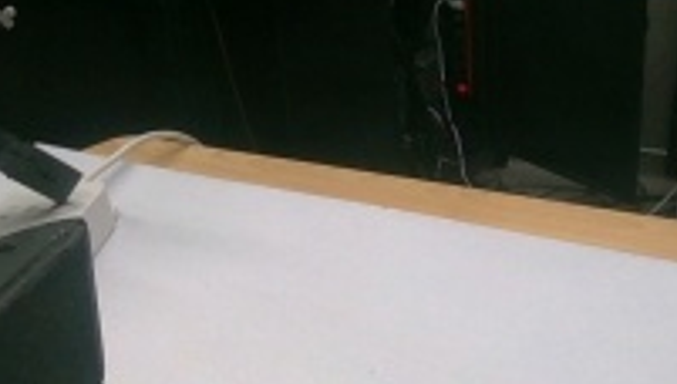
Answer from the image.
A straight line from the surface at (614, 186) to the surface at (469, 149) would be 49.7 centimetres long.
From the surface at (159, 365) to the surface at (109, 288) it is 9.9 centimetres.
Depth-wise, of the surface at (331, 89) and the surface at (159, 365), the nearer is the surface at (159, 365).
Of the two, the surface at (409, 210) and the surface at (469, 149), the one nearest the camera is the surface at (409, 210).
Measured in 3D, the distance from the surface at (409, 210) to the surface at (331, 89) is 125.1 centimetres.
Relative to the camera, the surface at (277, 335) sits at a depth of 37.6 centimetres.
